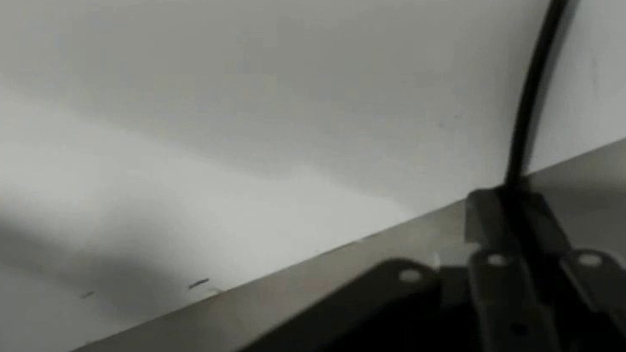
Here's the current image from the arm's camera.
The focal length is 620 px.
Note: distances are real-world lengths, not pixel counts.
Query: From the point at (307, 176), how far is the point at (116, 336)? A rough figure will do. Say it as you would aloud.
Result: nine centimetres
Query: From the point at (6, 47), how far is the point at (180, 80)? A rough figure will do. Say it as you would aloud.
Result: four centimetres
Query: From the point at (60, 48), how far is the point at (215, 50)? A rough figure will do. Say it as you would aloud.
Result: four centimetres
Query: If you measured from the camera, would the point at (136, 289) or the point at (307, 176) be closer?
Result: the point at (307, 176)
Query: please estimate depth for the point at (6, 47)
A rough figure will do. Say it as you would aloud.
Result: seventeen centimetres
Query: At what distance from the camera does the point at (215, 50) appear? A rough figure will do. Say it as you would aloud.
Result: sixteen centimetres
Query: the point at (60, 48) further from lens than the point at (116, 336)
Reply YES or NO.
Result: NO
